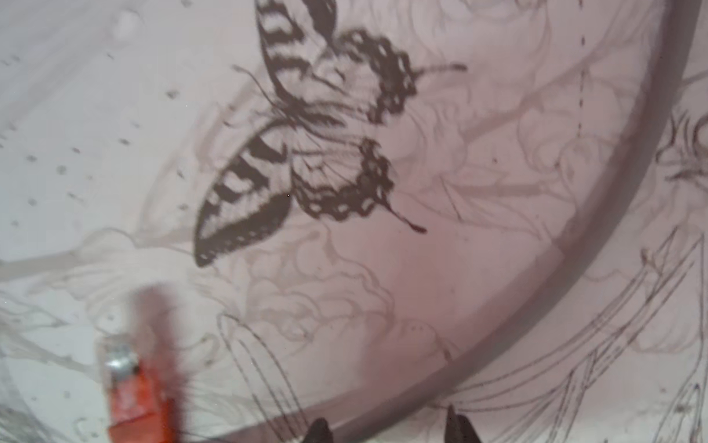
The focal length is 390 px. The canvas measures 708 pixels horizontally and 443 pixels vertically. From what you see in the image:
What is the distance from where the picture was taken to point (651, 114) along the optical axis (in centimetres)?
10.6

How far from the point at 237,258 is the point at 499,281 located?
7.6 centimetres

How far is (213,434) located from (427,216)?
0.280 ft

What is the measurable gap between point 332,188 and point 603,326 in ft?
0.286

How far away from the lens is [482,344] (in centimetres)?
11.1

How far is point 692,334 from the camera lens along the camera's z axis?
0.106 meters

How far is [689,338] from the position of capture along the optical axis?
106mm

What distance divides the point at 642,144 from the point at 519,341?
0.210 feet

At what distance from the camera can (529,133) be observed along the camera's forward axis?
0.109 m

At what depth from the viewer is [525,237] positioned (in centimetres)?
11.0

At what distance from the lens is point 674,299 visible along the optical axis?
106mm

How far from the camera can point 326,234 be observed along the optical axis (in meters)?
0.115

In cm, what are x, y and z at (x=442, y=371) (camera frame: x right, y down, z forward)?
(2.6, 4.1, 11.2)

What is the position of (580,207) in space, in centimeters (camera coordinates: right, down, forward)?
(6.6, -0.4, 10.8)

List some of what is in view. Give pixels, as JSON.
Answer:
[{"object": "grey cable", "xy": [609, 195]}]
